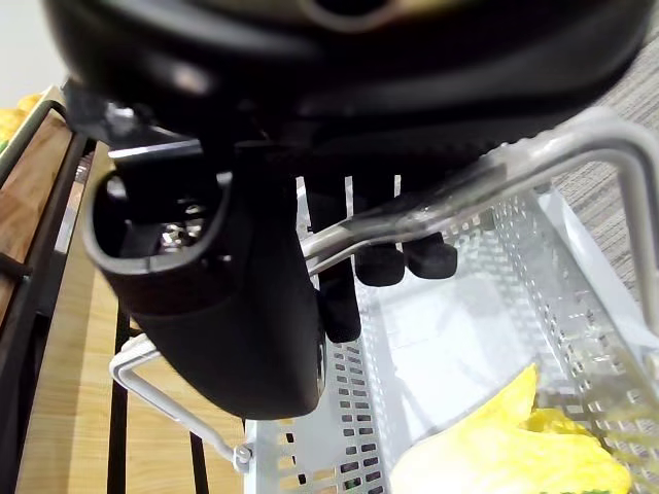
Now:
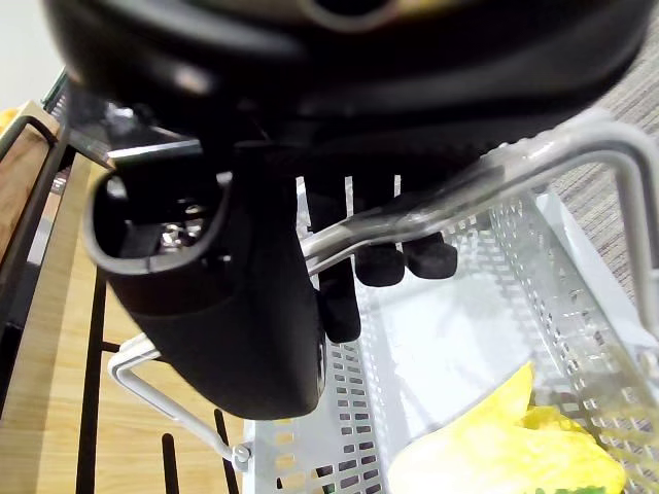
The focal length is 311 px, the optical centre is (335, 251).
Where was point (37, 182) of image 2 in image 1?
[62, 167]
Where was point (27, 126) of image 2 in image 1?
[50, 111]
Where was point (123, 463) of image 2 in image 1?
[152, 449]
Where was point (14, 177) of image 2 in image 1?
[40, 162]
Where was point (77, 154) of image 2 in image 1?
[99, 141]
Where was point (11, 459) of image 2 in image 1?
[44, 445]
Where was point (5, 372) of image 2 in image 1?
[37, 357]
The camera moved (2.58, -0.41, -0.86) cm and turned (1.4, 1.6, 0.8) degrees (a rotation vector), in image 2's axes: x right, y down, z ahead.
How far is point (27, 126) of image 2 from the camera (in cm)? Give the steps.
In image 1: (50, 111)
Lens distortion: small
Corrected for the turn = (50, 111) rotated by (-1.4, -1.6, -0.8) degrees = (35, 121)
Shift in x = 35 - 27 = 8 px, too small to triangulate
Depth ≈ 54.2 cm
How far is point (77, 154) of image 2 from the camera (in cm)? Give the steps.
In image 1: (99, 141)
Lens distortion: small
Corrected for the turn = (99, 141) rotated by (-1.4, -1.6, -0.8) degrees = (86, 151)
Shift in x = 86 - 77 = 9 px, too small to triangulate
Depth ≈ 63.2 cm
